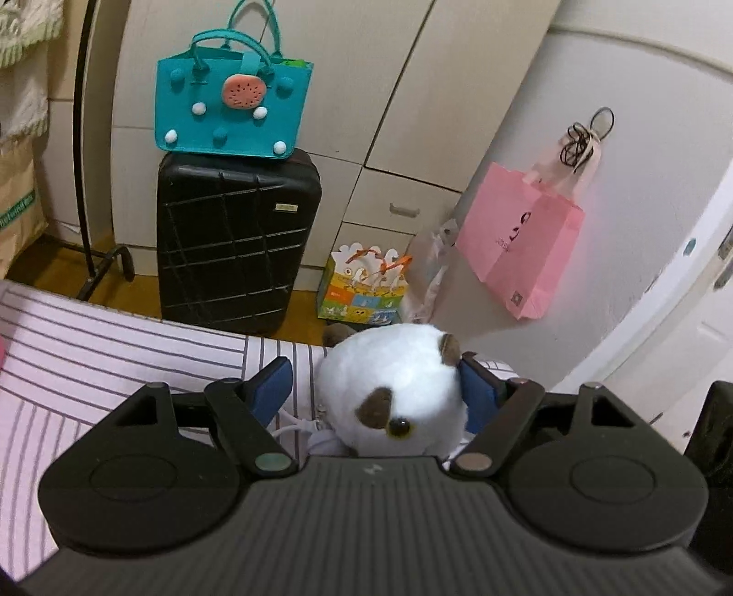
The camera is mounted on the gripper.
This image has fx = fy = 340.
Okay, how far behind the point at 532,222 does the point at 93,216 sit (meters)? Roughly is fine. Approx. 0.20 m
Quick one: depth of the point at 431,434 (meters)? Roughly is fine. Approx. 0.13 m
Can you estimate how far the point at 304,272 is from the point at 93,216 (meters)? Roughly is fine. Approx. 0.79 m
